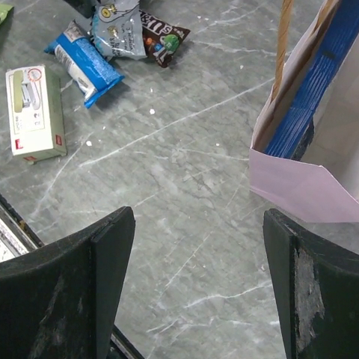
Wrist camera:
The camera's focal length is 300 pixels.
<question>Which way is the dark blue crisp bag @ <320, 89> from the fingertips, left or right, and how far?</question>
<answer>Roughly 7.5 cm to the right for the dark blue crisp bag @ <320, 89>.</answer>
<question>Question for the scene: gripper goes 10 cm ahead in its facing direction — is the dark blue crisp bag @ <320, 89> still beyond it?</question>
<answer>No</answer>
